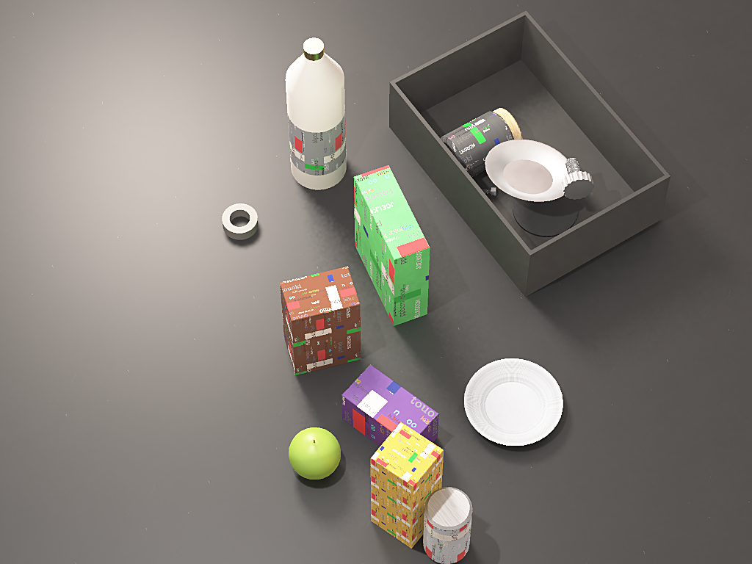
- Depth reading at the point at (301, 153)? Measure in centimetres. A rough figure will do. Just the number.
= 323
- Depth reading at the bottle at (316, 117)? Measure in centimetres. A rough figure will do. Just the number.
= 314
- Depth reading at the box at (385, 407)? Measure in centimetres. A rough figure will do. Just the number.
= 301
